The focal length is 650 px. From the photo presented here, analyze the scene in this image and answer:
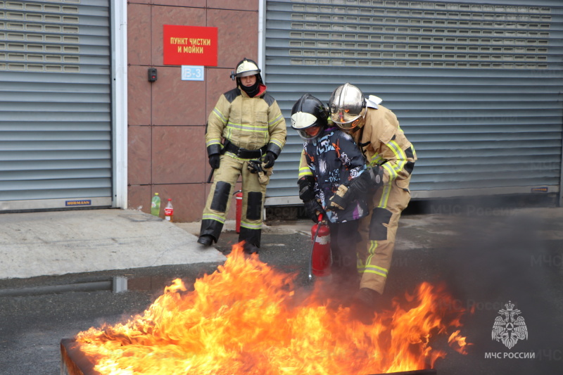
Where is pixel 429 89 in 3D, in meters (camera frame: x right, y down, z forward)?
(2.30, -1.53, 10.16)

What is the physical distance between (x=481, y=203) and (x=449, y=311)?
5.49 m

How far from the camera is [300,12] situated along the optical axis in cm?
917

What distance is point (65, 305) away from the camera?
17.4 ft

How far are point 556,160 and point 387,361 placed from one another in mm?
8694

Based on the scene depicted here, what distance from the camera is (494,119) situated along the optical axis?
1055 cm

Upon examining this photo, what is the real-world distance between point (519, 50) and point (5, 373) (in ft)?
30.4

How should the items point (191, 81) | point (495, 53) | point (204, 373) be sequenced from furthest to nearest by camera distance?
point (495, 53), point (191, 81), point (204, 373)

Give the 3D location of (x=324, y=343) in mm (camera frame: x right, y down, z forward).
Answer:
(228, 822, 3443)

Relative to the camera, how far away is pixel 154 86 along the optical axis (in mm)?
8422

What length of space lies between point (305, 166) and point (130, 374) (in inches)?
110

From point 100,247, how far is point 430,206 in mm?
5647

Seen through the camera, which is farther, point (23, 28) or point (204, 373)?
point (23, 28)

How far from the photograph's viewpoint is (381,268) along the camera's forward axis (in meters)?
5.11

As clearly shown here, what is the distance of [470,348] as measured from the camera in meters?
4.54

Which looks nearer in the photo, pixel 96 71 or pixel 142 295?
pixel 142 295

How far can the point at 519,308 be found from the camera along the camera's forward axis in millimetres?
5535

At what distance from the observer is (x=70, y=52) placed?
8125mm

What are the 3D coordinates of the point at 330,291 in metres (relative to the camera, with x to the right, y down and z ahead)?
(0.40, 0.85, 5.34)

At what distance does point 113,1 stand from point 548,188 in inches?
293

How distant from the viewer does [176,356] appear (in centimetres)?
327

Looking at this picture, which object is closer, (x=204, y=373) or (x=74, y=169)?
(x=204, y=373)

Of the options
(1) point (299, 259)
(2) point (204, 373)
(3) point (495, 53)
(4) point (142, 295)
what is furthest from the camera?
(3) point (495, 53)
